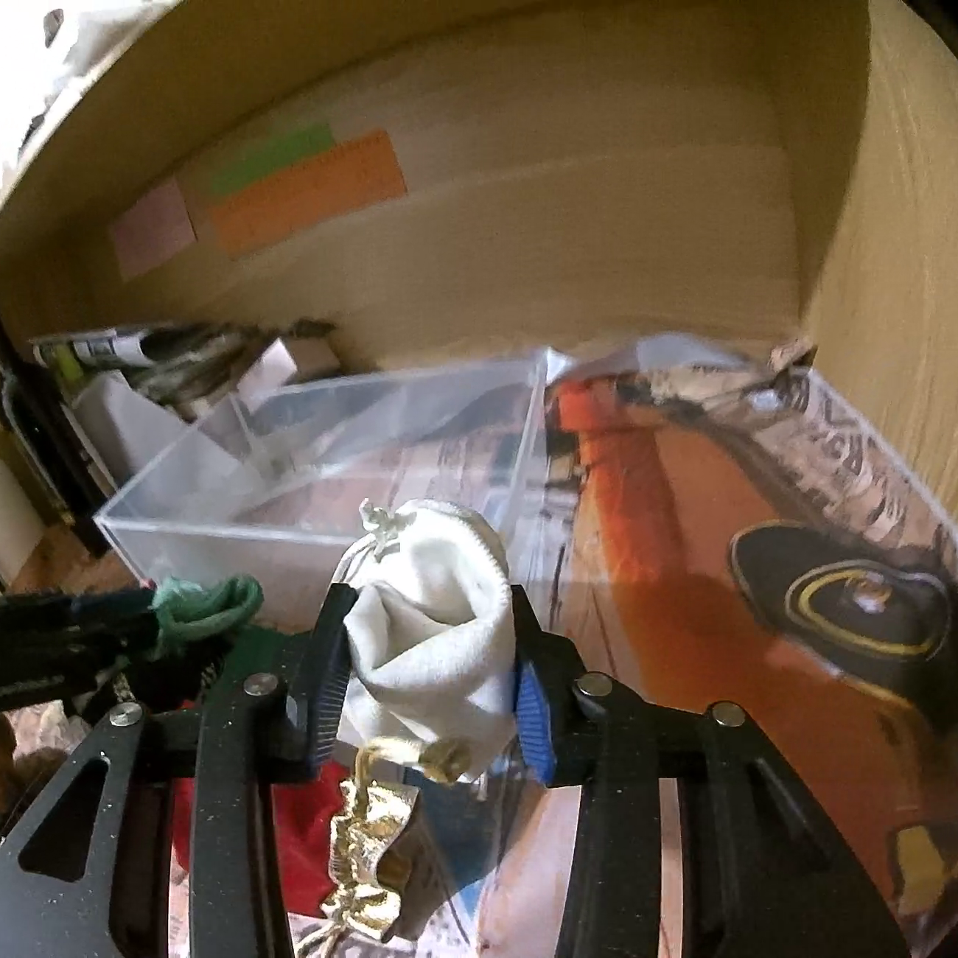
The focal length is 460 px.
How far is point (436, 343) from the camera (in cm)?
39.0
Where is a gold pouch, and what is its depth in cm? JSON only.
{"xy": [369, 847], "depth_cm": 10.3}
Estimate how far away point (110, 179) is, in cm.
26.4
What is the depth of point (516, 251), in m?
0.319
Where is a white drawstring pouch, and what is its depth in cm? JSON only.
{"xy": [435, 589], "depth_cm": 10.9}
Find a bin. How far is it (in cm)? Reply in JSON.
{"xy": [317, 545], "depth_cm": 17.1}
